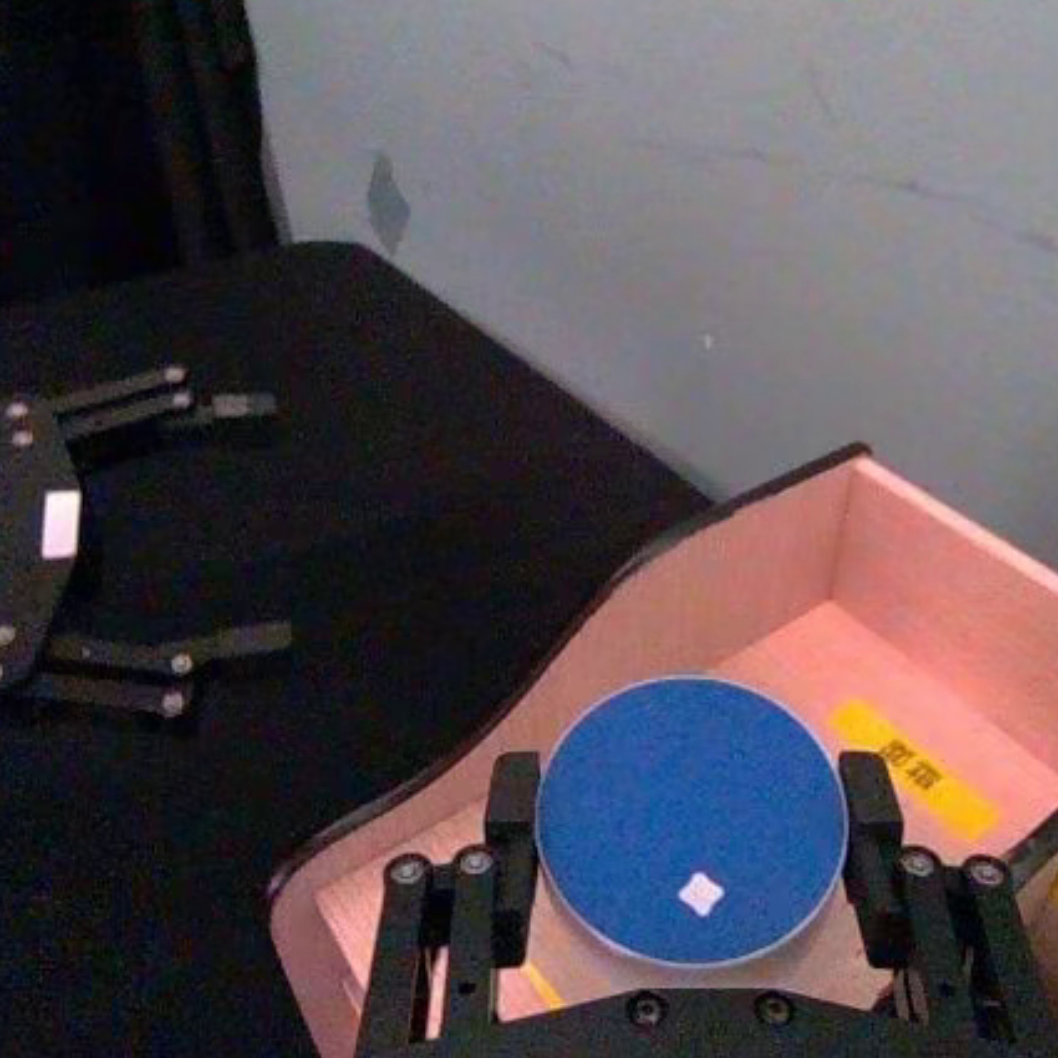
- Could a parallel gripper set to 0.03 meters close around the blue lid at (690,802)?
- no
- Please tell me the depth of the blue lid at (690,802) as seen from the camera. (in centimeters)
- 14.8 centimeters
